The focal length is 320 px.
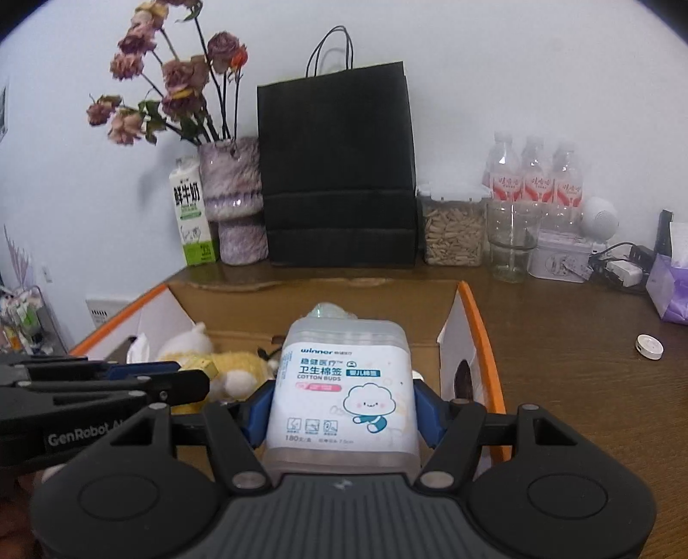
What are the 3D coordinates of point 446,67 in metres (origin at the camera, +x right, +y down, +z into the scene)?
(0.178, -0.427, 0.420)

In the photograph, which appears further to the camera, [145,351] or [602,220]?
[602,220]

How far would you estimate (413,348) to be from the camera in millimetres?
307

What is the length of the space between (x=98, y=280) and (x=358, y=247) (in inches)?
40.05

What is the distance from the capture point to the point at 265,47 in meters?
0.463

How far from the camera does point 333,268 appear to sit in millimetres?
531

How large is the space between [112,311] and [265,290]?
1016mm

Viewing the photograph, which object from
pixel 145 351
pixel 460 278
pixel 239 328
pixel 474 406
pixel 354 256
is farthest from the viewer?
pixel 354 256

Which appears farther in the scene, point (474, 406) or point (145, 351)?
point (145, 351)

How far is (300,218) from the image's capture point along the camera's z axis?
0.513m

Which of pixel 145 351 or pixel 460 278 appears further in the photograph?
pixel 460 278

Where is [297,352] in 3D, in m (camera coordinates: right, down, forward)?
(-0.020, 0.017, 0.133)

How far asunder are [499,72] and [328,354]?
0.581m

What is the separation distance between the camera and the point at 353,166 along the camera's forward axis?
452 mm

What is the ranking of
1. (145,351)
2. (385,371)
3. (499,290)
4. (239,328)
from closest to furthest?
(385,371), (145,351), (239,328), (499,290)

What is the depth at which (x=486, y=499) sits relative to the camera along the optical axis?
1.89 inches

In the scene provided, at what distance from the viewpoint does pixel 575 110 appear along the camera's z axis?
0.380m

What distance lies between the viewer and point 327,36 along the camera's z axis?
432mm

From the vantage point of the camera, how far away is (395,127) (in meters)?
0.403

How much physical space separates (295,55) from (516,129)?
1.426 ft

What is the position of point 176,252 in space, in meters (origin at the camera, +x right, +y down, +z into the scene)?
(-0.447, -0.155, 0.761)

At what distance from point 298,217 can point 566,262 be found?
0.443m

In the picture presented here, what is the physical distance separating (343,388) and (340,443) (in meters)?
0.023
